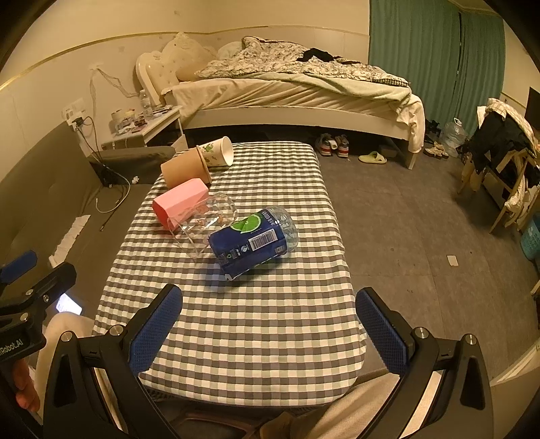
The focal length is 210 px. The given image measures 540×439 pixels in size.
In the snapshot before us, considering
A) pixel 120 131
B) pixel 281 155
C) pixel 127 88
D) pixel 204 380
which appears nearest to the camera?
pixel 204 380

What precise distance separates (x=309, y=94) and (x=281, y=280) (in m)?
1.30

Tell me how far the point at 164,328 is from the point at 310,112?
1.44m

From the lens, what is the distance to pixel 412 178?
1303 millimetres

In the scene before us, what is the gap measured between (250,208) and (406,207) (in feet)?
3.76

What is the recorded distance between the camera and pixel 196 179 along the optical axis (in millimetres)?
363

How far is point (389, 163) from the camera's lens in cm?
144.0

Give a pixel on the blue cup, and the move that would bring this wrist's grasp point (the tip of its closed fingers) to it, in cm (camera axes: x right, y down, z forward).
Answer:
(251,241), offset (-2.3, -1.8, 12.3)

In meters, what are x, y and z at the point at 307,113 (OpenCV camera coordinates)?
(0.251, -0.760, 1.237)

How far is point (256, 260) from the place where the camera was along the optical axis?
26.0cm

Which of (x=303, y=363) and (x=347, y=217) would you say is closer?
(x=303, y=363)

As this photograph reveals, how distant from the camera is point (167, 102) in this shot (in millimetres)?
1259

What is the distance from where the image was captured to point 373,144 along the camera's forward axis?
1.57 metres

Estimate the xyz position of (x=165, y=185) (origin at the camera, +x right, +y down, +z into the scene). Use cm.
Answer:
(-24.6, -9.8, 44.0)

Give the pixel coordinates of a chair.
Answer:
(503, 159)

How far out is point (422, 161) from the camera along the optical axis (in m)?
1.51

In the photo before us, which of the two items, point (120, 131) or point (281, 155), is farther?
point (120, 131)

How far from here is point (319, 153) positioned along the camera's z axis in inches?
59.92

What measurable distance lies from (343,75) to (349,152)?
0.64 meters

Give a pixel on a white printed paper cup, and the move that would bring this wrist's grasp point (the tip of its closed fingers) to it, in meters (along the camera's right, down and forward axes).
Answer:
(218,152), offset (-0.115, -0.200, 0.299)
